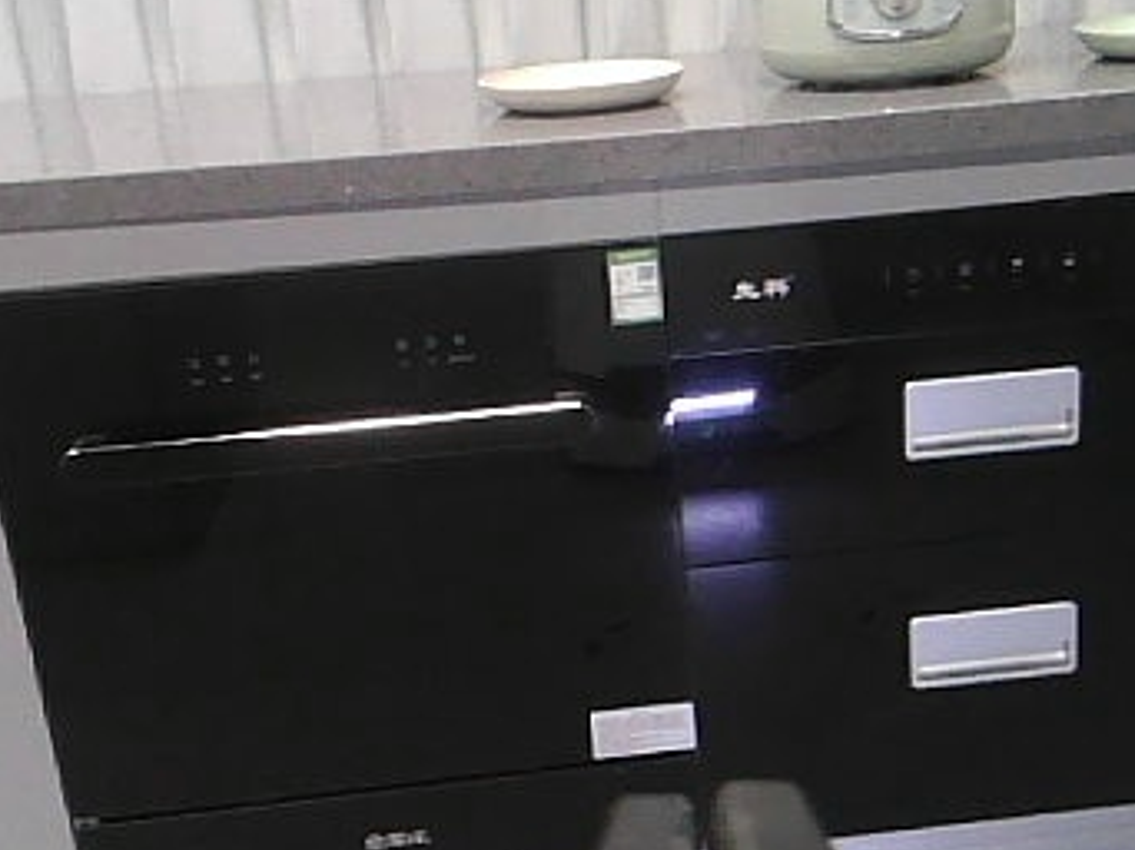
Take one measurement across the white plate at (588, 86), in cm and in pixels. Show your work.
Actual span ≈ 17.0 cm
Edges: (482, 86), (668, 86)
Span in the image = 668 − 482 = 186 px
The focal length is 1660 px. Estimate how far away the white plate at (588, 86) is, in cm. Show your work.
Depth = focal length × actual span / span in the image = 1660 × 17.0 / 186 = 151.7 cm
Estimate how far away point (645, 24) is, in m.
1.949
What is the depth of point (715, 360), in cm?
152.7
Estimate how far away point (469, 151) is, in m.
1.358
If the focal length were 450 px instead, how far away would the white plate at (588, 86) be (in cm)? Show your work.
Depth = focal length × actual span / span in the image = 450 × 17.0 / 186 = 41.1 cm
